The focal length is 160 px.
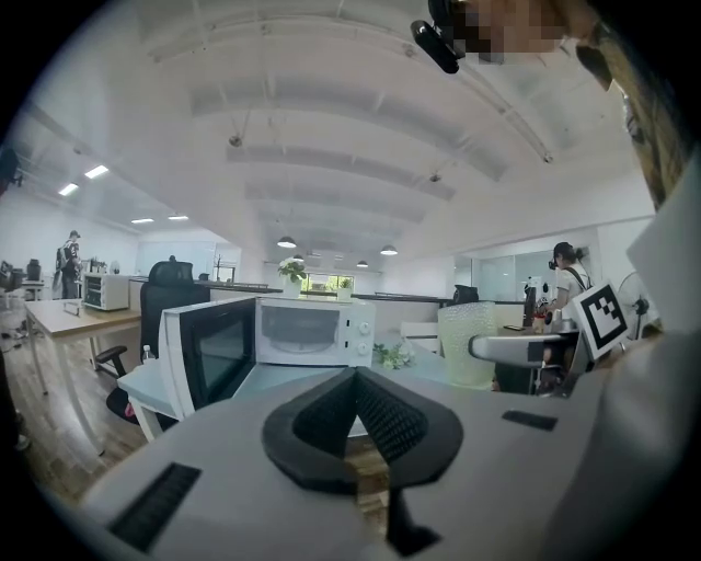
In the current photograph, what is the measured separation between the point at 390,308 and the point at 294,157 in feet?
11.767

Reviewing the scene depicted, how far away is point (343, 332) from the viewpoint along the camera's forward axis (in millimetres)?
572

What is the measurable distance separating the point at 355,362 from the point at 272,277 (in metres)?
5.824

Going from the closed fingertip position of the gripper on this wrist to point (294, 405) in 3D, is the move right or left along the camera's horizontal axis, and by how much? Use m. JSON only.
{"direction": "left", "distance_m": 0.034}

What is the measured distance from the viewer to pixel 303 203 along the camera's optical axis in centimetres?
415.9

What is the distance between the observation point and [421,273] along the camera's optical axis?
197.28 inches

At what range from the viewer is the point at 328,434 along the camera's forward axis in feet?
0.230

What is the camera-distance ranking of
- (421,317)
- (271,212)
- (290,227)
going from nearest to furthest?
(421,317)
(271,212)
(290,227)

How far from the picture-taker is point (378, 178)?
335.6 cm

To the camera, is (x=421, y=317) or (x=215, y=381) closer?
(x=215, y=381)

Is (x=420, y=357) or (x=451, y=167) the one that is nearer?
(x=420, y=357)

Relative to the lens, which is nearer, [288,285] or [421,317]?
[288,285]

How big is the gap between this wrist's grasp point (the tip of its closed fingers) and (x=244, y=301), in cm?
43.8

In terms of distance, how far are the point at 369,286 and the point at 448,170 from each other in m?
4.725

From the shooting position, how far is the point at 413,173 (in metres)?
3.121

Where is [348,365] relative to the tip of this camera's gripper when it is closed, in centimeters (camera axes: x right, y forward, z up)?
(-2.0, 45.1, -25.1)

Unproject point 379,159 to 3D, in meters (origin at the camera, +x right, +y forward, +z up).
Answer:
(0.548, 2.858, 2.458)

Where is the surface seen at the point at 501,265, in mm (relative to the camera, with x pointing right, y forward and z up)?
(4381, 3889, 467)

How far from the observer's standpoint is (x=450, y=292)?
13.760 feet

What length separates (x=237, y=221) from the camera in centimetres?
411.0

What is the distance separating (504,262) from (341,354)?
5579 millimetres

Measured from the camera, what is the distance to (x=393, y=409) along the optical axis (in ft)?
0.225

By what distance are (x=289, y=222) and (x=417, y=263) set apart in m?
4.320

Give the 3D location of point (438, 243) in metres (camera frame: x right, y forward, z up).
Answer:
(2.434, 4.288, 1.065)

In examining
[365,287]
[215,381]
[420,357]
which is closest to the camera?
[215,381]

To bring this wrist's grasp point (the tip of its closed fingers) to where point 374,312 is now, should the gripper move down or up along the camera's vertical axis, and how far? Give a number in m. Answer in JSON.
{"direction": "down", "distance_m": 0.055}

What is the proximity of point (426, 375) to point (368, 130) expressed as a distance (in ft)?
11.010
